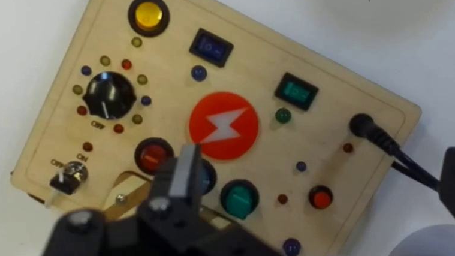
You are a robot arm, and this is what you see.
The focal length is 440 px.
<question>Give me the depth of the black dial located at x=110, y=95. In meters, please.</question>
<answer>0.240 meters</answer>
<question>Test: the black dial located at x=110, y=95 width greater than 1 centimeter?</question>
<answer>yes</answer>
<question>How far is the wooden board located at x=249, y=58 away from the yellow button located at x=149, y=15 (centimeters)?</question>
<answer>5.9 centimeters</answer>
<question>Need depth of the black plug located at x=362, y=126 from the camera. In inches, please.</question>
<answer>9.4 inches</answer>
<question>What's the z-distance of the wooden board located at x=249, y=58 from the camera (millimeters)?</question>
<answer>244 millimeters</answer>
